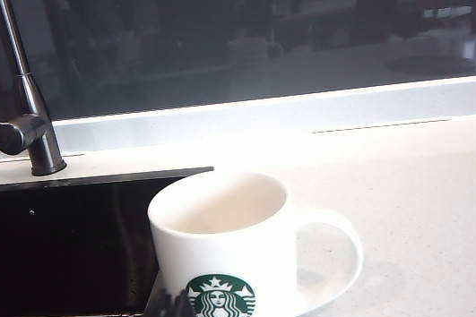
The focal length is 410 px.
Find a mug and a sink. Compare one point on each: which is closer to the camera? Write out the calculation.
Mug: at (226, 262), depth ~ 20.8 cm
Sink: at (30, 249), depth ~ 48.4 cm
Comparison: 20.8 < 48.4
Closer to the camera: mug
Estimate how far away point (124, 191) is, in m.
0.502
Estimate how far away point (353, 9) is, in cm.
57.5
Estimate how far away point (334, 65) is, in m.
0.604
